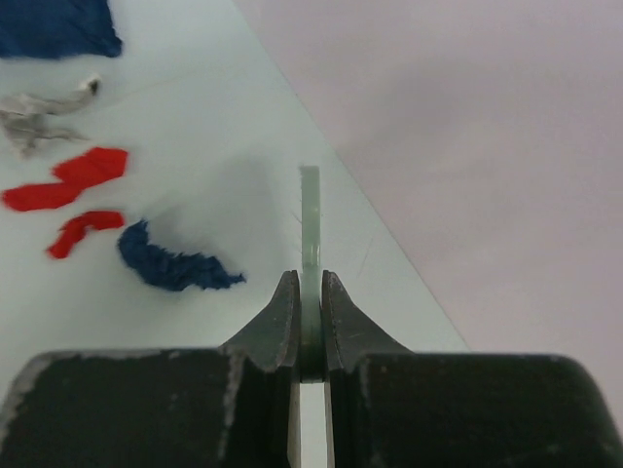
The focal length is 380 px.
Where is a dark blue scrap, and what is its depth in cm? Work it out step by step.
Pixel: (171, 272)
Edges: (120, 238), (217, 289)
Apparent size = √((217 - 120)² + (289 - 238)²) = 110 px
True size ≈ 8.4 cm
Depth = focal length · true size / apparent size = 380 · 8.4 / 110 = 29.0 cm
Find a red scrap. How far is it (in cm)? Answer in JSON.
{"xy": [74, 229], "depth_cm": 26.6}
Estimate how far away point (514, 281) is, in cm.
37.5
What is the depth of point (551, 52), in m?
0.255
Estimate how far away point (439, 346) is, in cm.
44.5
